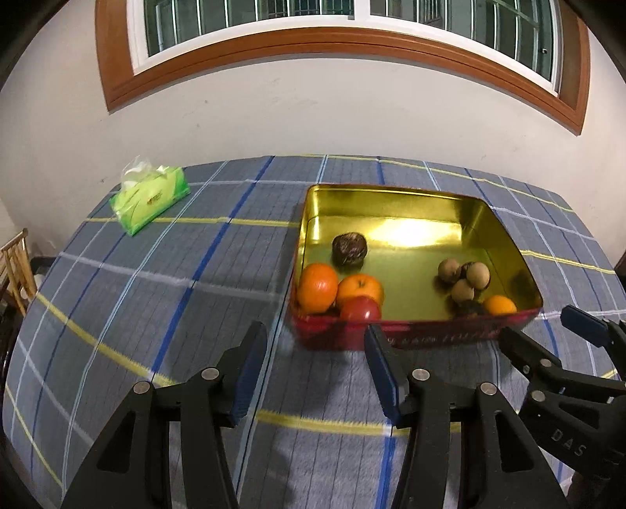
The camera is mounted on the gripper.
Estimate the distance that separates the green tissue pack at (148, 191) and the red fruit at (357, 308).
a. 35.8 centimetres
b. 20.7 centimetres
a.
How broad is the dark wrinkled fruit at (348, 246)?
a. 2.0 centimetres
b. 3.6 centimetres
b.
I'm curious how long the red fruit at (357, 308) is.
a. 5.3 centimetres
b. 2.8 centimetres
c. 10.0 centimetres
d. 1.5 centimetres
b.
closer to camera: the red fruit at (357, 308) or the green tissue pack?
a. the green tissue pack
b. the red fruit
b.
